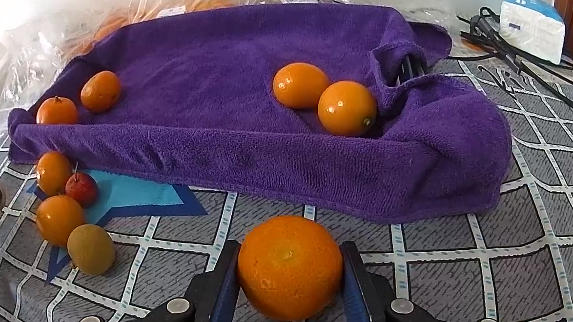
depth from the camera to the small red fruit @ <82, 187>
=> About 15.8 cm.
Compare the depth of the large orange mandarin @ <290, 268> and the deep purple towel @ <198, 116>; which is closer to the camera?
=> The large orange mandarin.
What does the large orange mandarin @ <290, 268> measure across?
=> About 3.7 cm.
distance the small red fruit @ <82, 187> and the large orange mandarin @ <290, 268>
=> About 14.8 cm.
